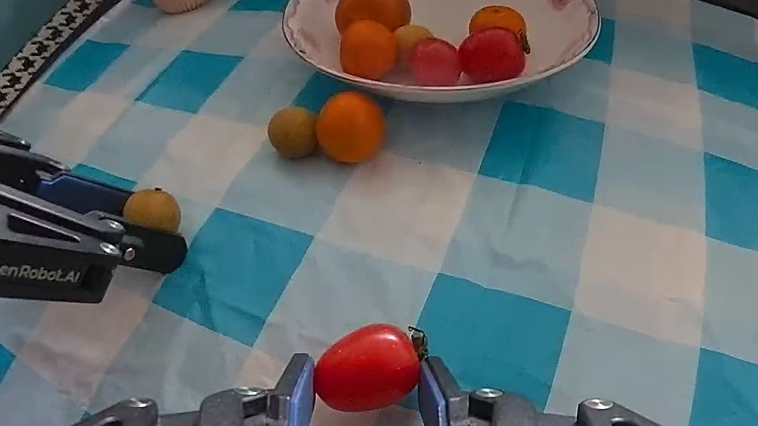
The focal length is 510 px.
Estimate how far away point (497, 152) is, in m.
0.240
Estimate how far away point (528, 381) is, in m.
0.174
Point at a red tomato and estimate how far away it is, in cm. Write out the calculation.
Position in the image: (367, 366)
Opposite edges: (352, 331), (379, 409)
Span in pixels = sqrt((379 - 352)**2 + (409 - 331)**2) = 83 px
Actual span ~ 2.4 cm
Depth = focal length * actual span / span in pixels = 510 * 2.4 / 83 = 14.7 cm
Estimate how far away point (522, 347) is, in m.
0.182
